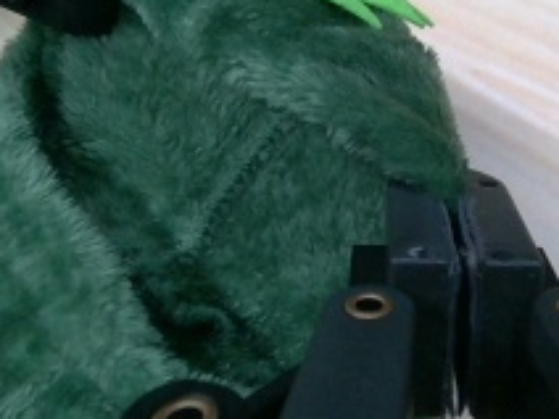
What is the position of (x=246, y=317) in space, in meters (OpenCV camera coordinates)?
(-0.006, 0.021, 0.118)

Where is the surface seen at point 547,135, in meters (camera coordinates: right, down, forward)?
(0.094, -0.026, 0.189)

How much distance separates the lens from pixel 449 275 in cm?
7.4

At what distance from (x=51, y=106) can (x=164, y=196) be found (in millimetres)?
44

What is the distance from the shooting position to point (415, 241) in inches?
3.10

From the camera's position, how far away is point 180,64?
115 millimetres

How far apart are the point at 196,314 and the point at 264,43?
0.06 m

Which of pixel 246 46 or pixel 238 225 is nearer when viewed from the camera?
pixel 246 46

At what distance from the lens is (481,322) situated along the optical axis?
0.242 ft

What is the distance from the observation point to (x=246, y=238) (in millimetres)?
118

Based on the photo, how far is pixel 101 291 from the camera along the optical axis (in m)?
0.12

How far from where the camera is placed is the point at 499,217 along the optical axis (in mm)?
83

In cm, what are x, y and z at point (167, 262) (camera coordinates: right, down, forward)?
(-2.3, 1.1, 13.1)

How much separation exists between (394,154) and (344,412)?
4.9 cm

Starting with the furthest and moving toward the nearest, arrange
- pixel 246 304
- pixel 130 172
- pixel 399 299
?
pixel 130 172 → pixel 246 304 → pixel 399 299

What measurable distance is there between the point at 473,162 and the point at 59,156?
127mm

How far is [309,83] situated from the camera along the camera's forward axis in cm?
8.9

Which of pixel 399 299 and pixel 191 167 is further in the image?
pixel 191 167

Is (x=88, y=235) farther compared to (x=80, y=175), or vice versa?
(x=80, y=175)

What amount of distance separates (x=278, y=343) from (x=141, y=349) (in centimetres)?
2.4

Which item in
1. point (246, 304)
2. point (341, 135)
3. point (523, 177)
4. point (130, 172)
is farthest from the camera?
point (523, 177)

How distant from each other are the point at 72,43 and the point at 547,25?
17.3 centimetres

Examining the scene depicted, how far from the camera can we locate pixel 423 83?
9.8 cm
